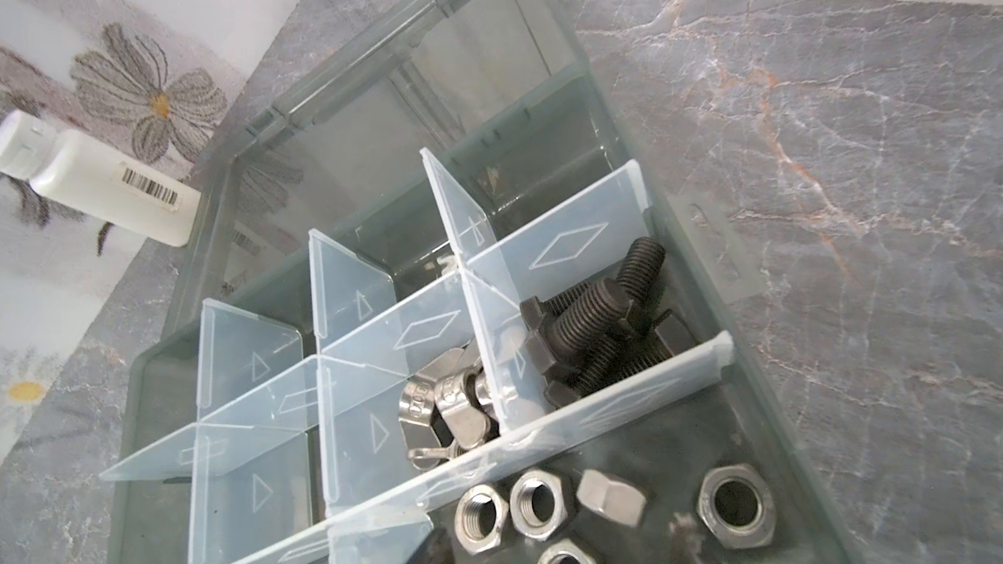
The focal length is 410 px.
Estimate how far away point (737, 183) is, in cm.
18.5
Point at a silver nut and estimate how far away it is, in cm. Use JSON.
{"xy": [734, 507], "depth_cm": 14.3}
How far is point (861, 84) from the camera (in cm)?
17.8
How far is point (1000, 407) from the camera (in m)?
0.131
